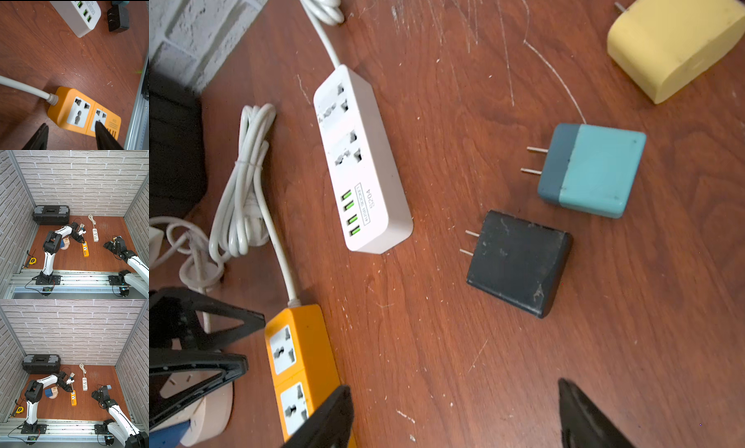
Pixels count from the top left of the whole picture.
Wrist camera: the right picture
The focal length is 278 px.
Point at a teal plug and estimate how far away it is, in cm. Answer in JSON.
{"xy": [591, 169], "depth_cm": 14.4}
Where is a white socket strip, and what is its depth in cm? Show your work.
Location: (360, 164)
Endpoints: (319, 132), (381, 117)
Size in pixels = sqrt((381 - 319)^2 + (132 - 117)^2) = 64 px
Actual size ≈ 5.6 cm
Distance from the camera = focal length * actual size / size in pixels = 278 * 5.6 / 64 = 24.3 cm
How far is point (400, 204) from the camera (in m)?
0.225
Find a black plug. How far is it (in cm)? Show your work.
Location: (519, 263)
Endpoints: (474, 249), (560, 278)
Size in pixels = sqrt((560 - 474)^2 + (278 - 249)^2) = 91 px
Actual size ≈ 5.1 cm
Distance from the camera = focal length * actual size / size in pixels = 278 * 5.1 / 91 = 15.6 cm
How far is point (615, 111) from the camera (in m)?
0.163
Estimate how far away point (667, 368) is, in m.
0.142
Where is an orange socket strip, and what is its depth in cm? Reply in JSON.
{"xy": [315, 326], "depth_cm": 26.5}
